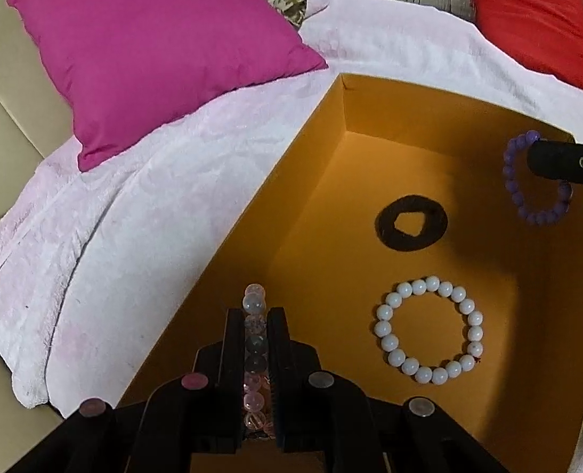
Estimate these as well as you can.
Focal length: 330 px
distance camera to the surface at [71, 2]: 28.1 cm.
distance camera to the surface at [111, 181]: 30.7 cm.
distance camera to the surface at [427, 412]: 6.8 cm.
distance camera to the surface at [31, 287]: 24.0 cm.
